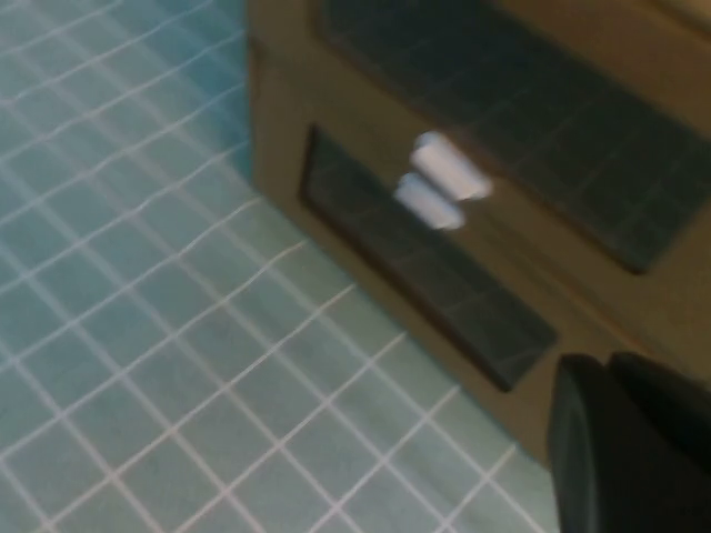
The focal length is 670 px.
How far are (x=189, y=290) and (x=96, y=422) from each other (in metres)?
0.101

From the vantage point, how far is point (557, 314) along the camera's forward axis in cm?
32.3

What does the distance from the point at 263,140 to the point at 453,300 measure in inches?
6.44

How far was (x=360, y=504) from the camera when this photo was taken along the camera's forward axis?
38.3cm

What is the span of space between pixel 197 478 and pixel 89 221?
19.4 cm

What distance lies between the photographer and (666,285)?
0.269 m

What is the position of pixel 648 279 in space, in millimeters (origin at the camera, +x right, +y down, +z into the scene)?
(122, 2, 274)

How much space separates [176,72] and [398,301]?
0.272 m

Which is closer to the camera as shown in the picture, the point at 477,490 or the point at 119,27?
the point at 477,490

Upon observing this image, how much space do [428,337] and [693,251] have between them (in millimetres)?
195

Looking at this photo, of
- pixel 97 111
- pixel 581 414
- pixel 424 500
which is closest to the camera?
pixel 581 414

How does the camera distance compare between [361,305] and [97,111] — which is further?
[97,111]

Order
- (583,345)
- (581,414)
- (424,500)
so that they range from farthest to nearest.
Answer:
(424,500) > (583,345) > (581,414)

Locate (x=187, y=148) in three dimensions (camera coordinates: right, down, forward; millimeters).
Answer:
(-119, -94, 504)

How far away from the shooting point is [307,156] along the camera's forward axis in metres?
0.415

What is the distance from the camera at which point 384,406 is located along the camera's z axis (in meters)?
0.417

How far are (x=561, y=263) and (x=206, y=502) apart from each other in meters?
0.229

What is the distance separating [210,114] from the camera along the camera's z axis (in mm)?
524

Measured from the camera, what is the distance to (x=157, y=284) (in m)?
0.441

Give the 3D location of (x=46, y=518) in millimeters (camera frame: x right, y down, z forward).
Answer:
(-159, 129, 358)

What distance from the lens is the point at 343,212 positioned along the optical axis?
428 mm

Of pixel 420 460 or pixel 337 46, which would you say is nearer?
pixel 337 46

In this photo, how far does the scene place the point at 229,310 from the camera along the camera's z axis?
438 mm
